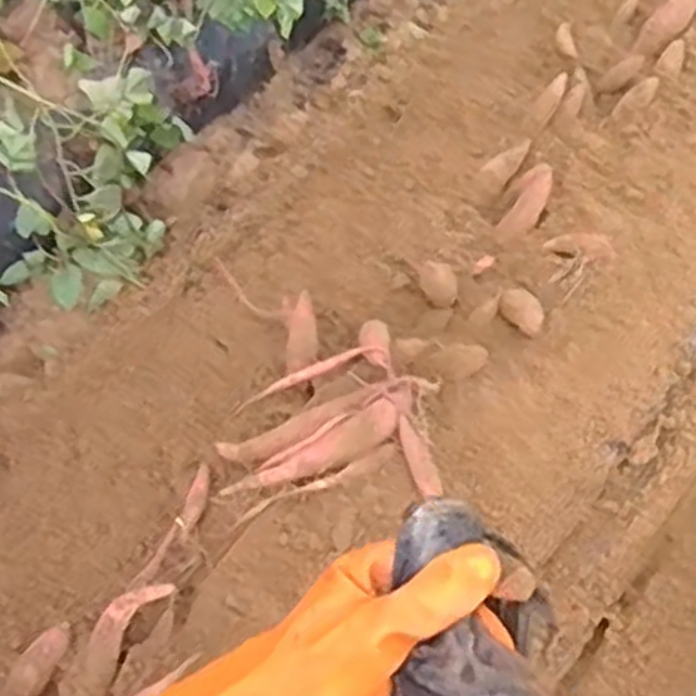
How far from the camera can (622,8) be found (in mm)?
1910

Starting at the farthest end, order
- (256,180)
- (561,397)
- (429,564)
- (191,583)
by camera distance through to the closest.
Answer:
(256,180)
(561,397)
(191,583)
(429,564)

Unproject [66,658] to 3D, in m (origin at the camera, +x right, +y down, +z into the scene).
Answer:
(-0.379, 0.418, 1.222)

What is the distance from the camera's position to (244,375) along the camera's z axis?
1512mm

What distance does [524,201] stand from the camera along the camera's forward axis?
1.646 m

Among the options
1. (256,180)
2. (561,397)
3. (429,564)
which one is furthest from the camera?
(256,180)

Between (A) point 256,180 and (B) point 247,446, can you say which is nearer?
(B) point 247,446

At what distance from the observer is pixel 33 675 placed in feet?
3.978

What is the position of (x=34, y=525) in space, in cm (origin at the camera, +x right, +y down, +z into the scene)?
(-47.9, 27.3, 140.6)

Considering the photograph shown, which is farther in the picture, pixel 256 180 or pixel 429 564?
pixel 256 180

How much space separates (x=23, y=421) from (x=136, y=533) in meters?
0.303

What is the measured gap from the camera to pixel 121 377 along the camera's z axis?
1.570 meters

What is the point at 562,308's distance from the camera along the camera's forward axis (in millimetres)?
1570

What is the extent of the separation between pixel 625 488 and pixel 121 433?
2.740ft

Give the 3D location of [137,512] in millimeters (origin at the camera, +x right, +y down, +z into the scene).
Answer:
(-318, 250, 1383)

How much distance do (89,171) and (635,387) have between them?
1008 millimetres

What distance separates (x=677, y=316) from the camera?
1.629 m

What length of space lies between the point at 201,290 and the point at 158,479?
0.386 m

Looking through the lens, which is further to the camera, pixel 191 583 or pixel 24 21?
pixel 24 21

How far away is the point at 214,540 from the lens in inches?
52.56

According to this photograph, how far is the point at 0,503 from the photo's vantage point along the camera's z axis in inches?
56.58

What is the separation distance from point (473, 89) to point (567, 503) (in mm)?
914

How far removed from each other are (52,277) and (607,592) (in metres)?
1.073
